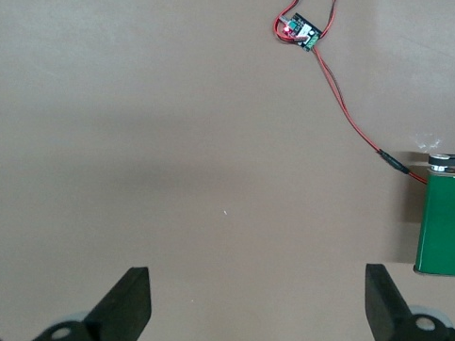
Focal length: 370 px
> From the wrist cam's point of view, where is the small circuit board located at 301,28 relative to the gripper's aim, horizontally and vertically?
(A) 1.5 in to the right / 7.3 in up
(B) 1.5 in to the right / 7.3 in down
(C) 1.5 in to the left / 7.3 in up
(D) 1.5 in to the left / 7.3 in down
(A)
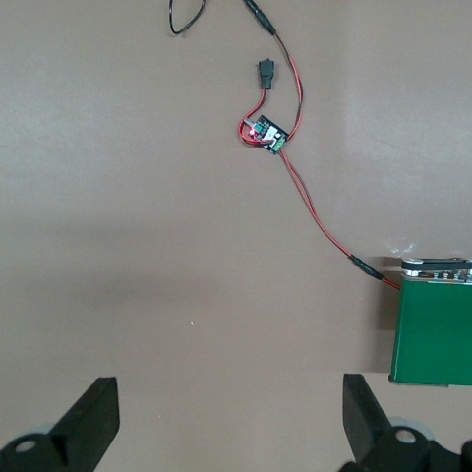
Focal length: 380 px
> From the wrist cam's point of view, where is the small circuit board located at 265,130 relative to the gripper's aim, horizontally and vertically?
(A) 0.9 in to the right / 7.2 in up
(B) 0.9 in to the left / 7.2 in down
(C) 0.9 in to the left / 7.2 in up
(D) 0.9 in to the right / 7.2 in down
(A)
